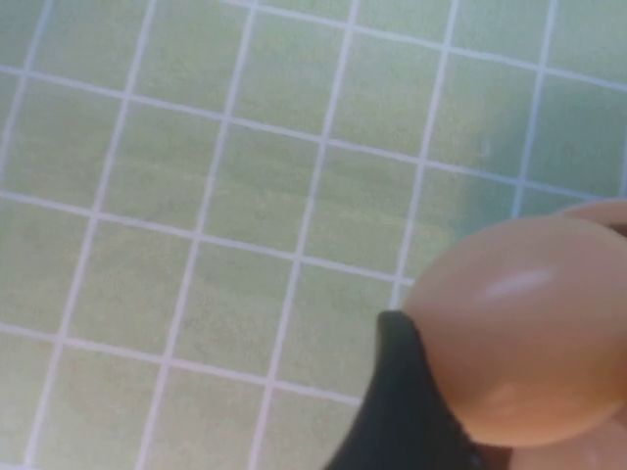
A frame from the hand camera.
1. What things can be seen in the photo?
A smooth, rounded orange-brown object like an egg, parts of similar objects beside it, a blurry dark shape at the bottom edge, and a surface with grid lines.
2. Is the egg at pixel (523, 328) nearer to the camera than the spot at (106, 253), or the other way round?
egg at pixel (523, 328)
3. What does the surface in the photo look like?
It is a pale greenish surface marked with a grid of white lines.
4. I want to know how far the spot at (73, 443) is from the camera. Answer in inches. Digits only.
8.6
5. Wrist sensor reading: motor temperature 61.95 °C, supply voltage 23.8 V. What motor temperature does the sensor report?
61.95 °C
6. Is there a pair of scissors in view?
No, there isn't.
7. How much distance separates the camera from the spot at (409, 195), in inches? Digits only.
9.2
